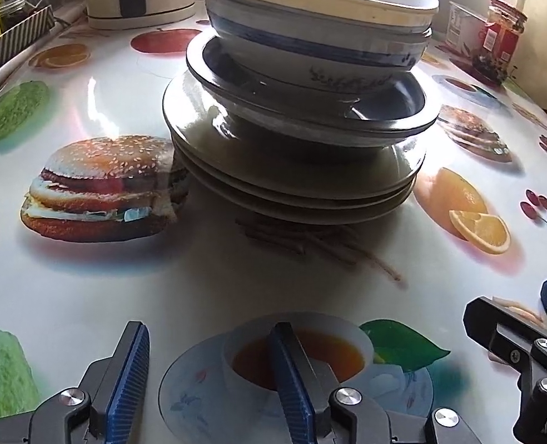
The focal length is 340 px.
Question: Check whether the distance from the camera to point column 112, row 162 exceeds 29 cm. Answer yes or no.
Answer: No.

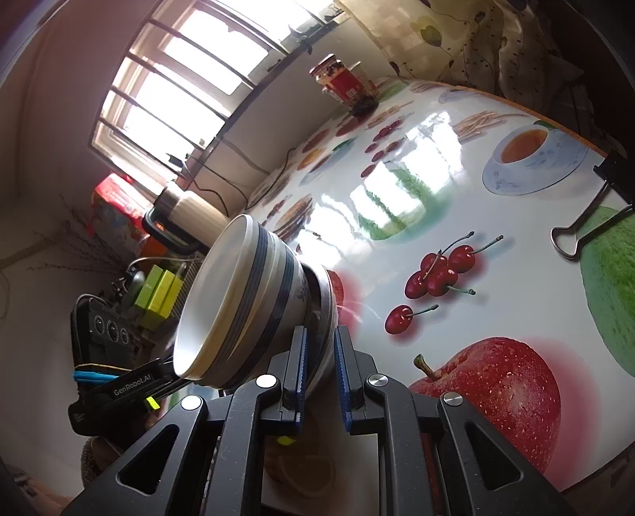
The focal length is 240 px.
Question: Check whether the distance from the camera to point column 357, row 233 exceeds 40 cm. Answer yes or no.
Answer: No.

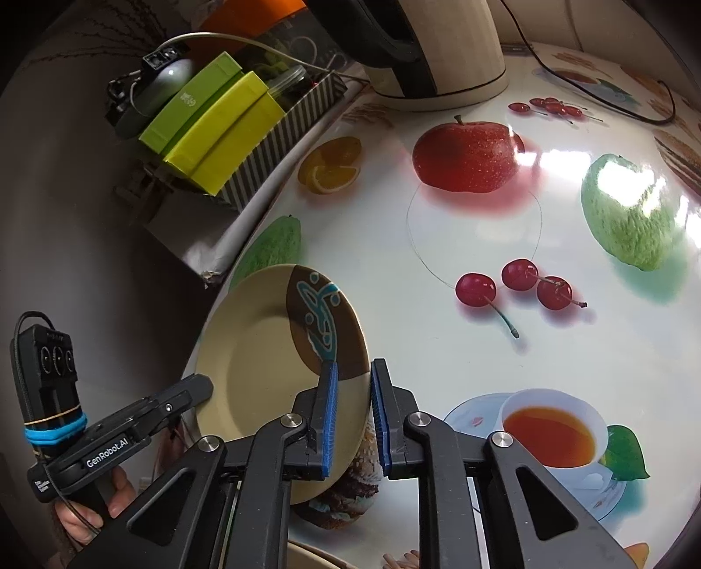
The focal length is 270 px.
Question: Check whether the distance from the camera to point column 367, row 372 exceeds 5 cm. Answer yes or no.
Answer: Yes.

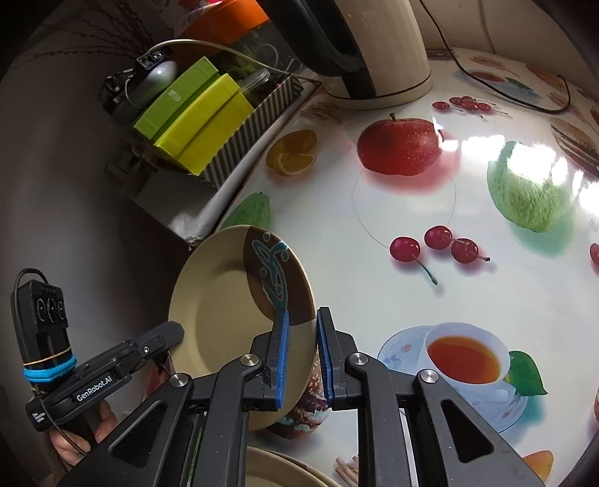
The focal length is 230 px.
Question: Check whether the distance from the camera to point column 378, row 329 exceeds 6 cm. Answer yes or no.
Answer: Yes.

